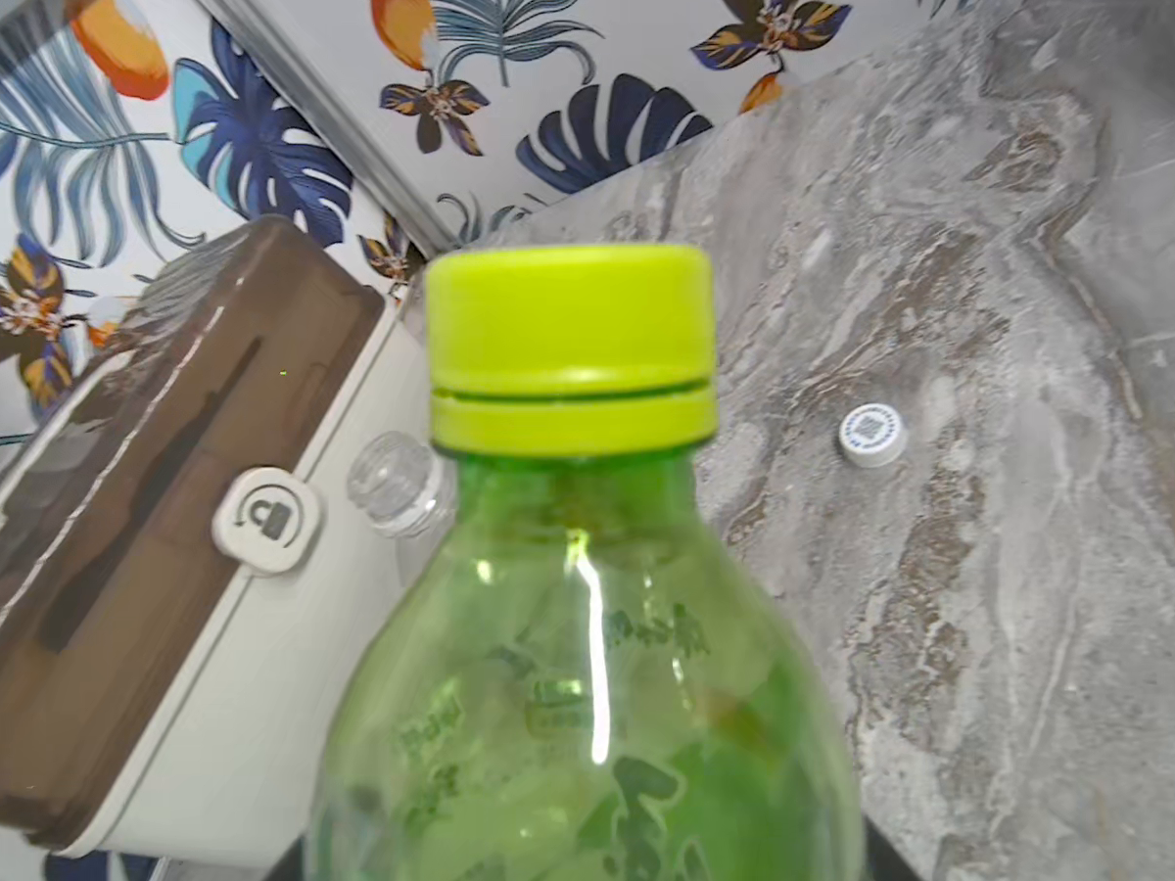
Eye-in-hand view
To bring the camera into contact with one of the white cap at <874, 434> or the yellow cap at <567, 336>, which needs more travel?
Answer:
the white cap
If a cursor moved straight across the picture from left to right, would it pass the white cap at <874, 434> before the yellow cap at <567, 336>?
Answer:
no
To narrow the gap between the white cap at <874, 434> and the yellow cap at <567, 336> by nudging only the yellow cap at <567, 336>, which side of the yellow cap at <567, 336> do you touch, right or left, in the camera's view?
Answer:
left
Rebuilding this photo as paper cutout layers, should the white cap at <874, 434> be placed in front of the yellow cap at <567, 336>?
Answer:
no
